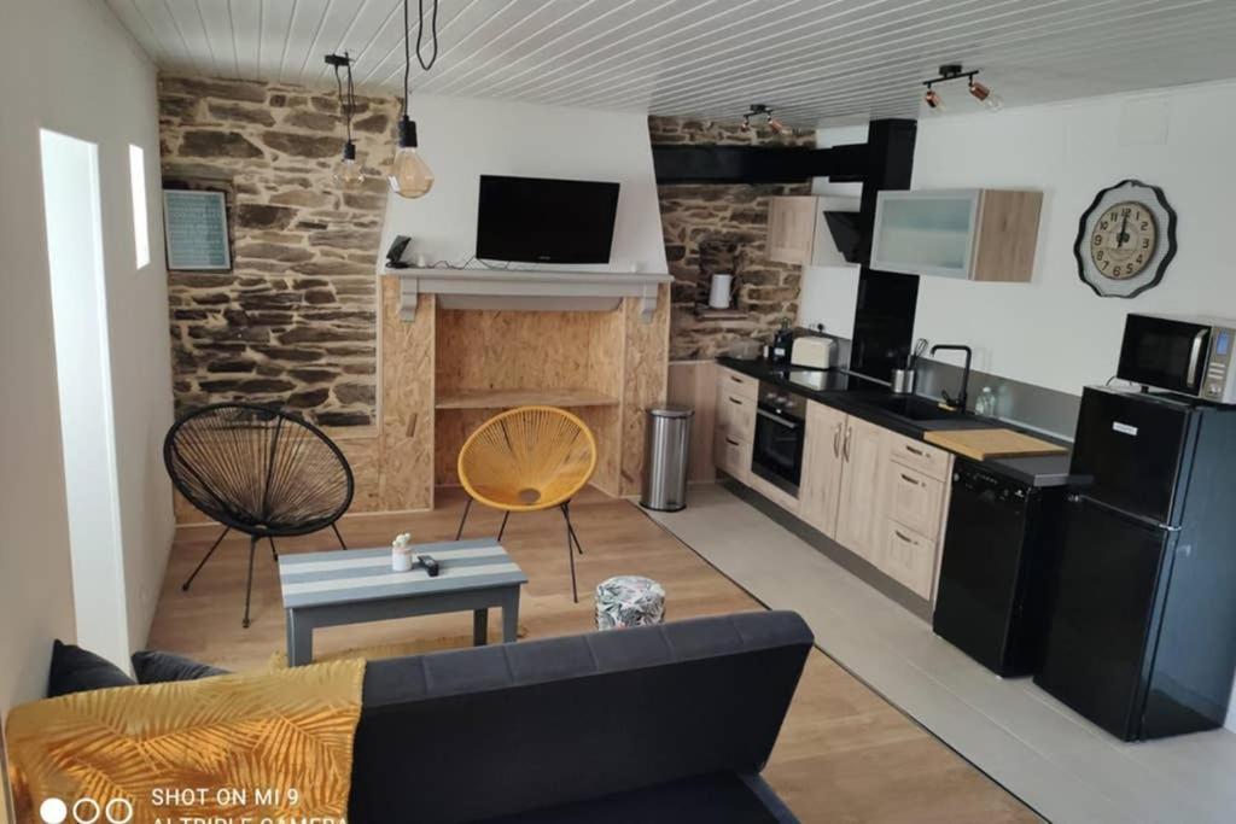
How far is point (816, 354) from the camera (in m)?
6.191
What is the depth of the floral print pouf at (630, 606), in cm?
306.2
